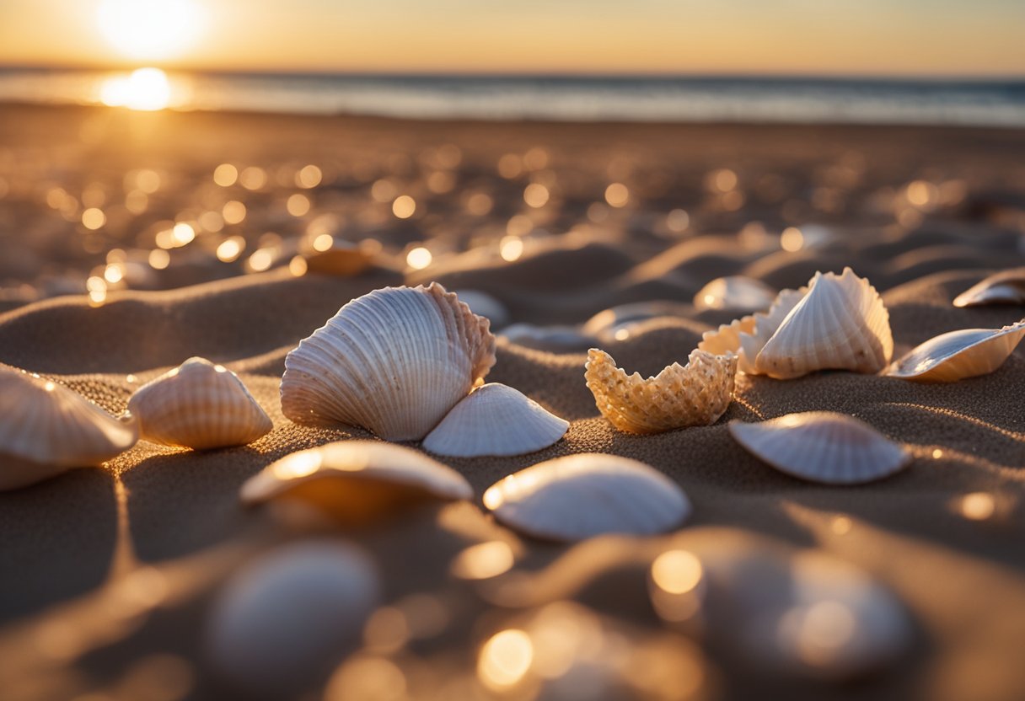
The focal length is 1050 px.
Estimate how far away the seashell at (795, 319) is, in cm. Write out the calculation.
Edges: (697, 347), (892, 333)
Real size ≈ 5.7 cm
Size in pixels = √((892 − 697)² + (347 − 333)²) = 196 px
Depth = focal length × real size ÷ size in pixels = 1050 × 5.7 ÷ 196 = 30.5 cm
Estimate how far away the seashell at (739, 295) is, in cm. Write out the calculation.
Edges: (697, 292), (775, 295)
Real size ≈ 3.4 cm
Size in pixels = √((775 − 697)² + (295 − 292)²) = 78 px
Depth = focal length × real size ÷ size in pixels = 1050 × 3.4 ÷ 78 = 45.8 cm
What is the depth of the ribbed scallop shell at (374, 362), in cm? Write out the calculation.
Edges: (284, 361), (495, 361)
Real size ≈ 5.7 cm
Size in pixels = 495 − 284 = 211 px
Depth = focal length × real size ÷ size in pixels = 1050 × 5.7 ÷ 211 = 28.4 cm
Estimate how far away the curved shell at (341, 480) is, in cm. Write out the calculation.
Edges: (239, 500), (450, 467)
Real size ≈ 4.4 cm
Size in pixels = √((450 − 239)² + (500 − 467)²) = 214 px
Depth = focal length × real size ÷ size in pixels = 1050 × 4.4 ÷ 214 = 21.6 cm
